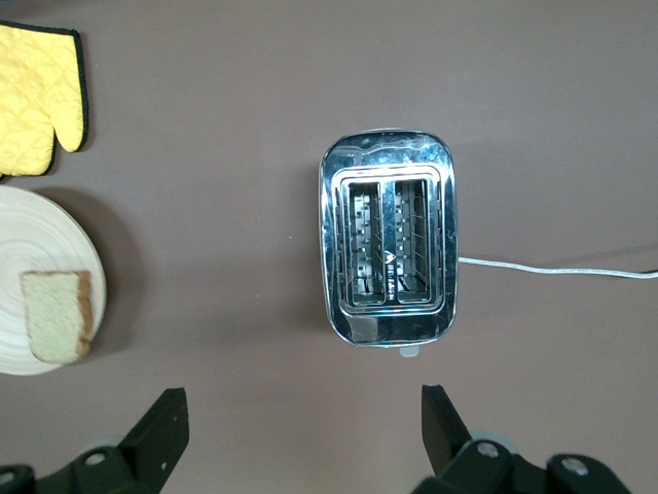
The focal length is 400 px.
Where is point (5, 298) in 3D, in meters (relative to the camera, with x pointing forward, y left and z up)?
(0.647, 0.535, -0.083)

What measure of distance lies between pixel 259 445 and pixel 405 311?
405mm

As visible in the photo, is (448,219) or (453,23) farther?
(453,23)

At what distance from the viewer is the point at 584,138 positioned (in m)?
0.593

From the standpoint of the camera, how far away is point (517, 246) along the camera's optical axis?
61.6 cm

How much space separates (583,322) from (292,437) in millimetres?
512

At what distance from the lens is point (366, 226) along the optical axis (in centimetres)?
49.5

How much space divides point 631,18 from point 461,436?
2.350ft

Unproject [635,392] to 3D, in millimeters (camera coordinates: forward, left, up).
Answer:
(636, -491, -232)

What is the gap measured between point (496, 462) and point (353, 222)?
0.412 metres

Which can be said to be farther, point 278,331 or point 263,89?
point 278,331

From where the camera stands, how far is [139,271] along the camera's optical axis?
65.2 centimetres

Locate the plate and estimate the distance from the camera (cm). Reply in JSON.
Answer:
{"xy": [31, 226], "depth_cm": 62.0}

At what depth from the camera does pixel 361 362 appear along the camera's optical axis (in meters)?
0.652

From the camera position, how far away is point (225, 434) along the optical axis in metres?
0.680

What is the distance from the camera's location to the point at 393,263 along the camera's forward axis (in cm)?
45.4

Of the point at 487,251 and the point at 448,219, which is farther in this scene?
the point at 487,251

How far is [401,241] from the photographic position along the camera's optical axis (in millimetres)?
515
